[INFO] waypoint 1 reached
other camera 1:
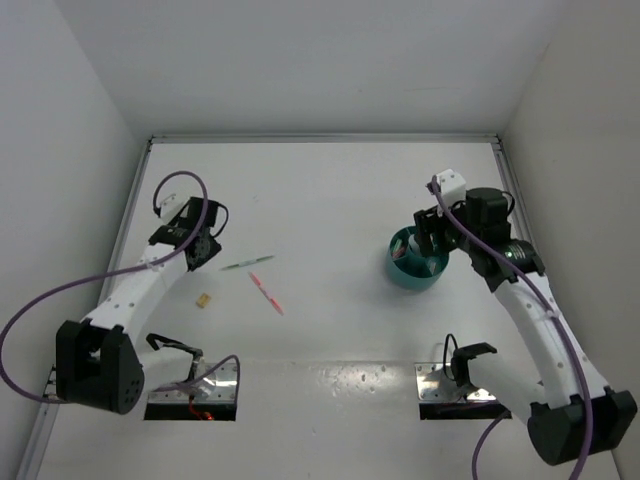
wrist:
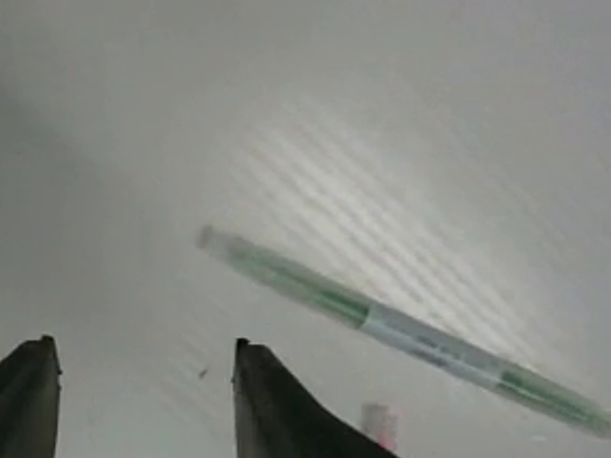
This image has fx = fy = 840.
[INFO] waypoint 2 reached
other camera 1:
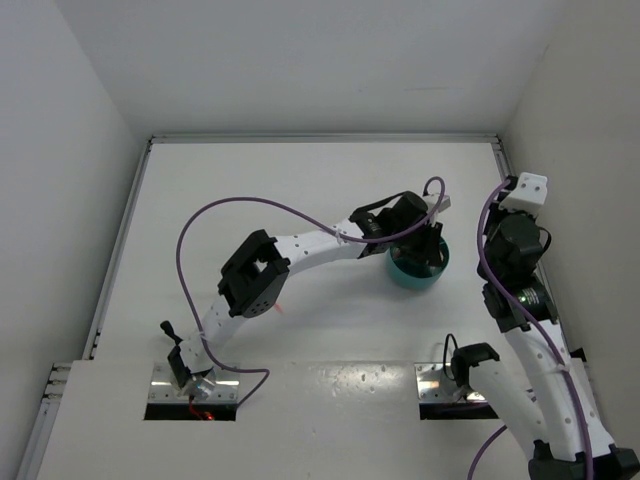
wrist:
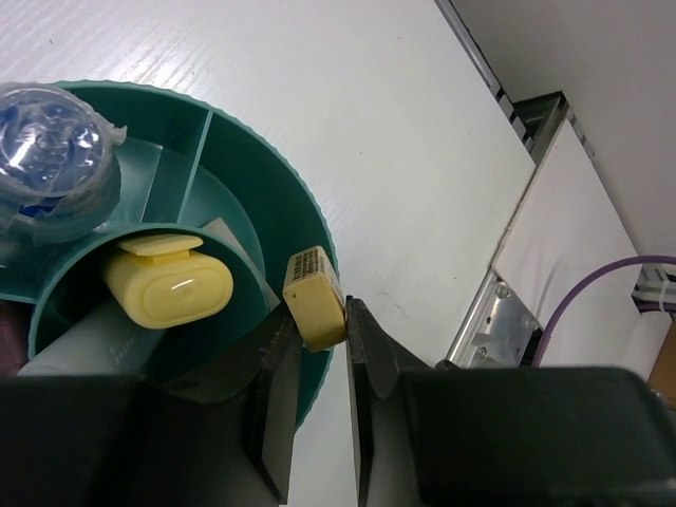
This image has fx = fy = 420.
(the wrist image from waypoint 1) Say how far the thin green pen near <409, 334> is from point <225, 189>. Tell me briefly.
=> Straight line: 7.4 centimetres.
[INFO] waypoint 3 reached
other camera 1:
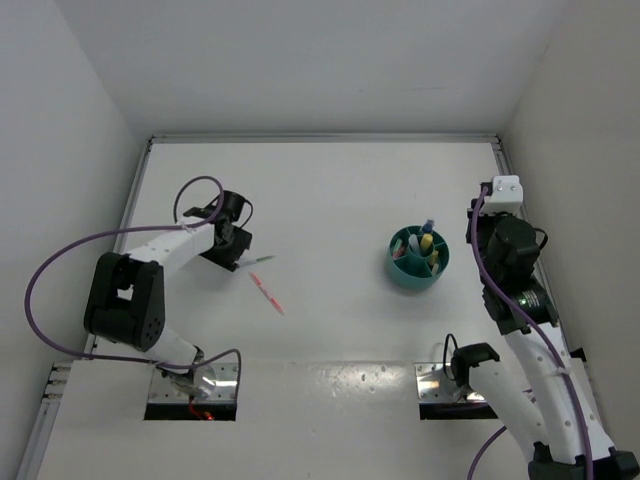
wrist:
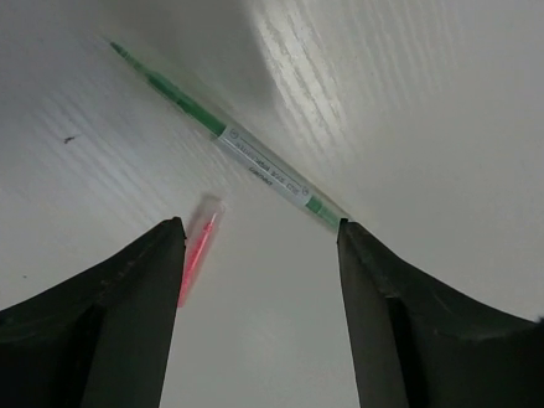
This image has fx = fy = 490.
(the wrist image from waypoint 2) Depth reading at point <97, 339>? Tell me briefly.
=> Close to 10.0 centimetres.
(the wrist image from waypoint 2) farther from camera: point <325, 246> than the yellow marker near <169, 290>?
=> Yes
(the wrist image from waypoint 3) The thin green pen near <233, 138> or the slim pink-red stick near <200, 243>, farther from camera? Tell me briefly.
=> The slim pink-red stick is further.
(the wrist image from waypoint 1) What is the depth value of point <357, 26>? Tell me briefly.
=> That's 24.6 centimetres.
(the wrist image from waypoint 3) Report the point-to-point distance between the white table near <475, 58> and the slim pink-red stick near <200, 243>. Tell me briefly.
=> Around 13.2 centimetres.
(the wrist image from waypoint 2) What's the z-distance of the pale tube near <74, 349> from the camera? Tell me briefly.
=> Close to 9.3 centimetres.
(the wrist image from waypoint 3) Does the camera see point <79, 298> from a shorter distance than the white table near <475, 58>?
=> Yes
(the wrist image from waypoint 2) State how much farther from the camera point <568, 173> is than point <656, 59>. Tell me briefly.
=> Roughly 9.2 centimetres.
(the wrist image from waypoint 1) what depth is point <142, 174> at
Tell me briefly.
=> Looks like 24.0 centimetres.
